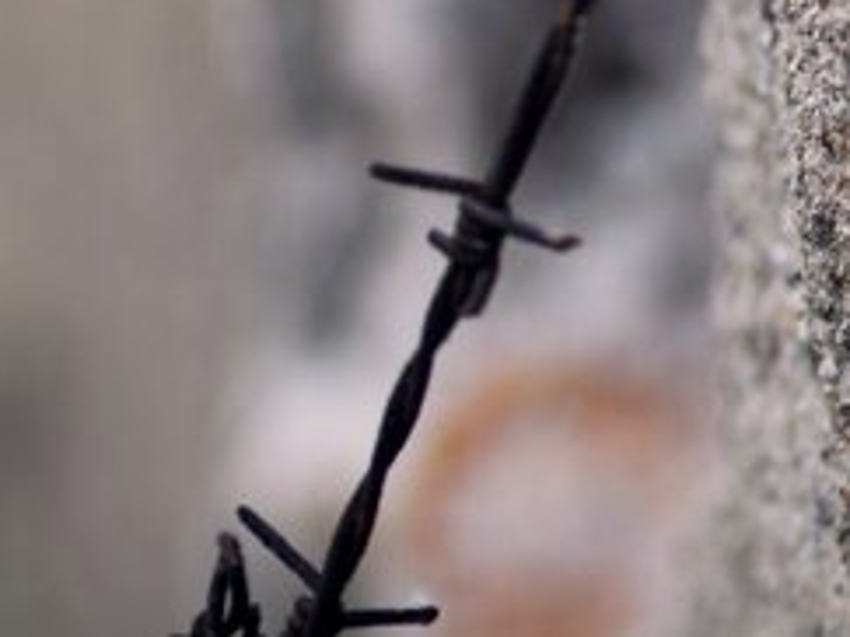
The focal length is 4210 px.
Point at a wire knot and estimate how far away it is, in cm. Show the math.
Position in the image: (473, 229)
Opposite edges: (372, 166), (561, 253)
Apparent size = √((561 - 372)² + (253 - 166)²) = 208 px
True size ≈ 3.0 cm
Distance = focal length · true size / apparent size = 4210 · 3.0 / 208 = 60.7 cm
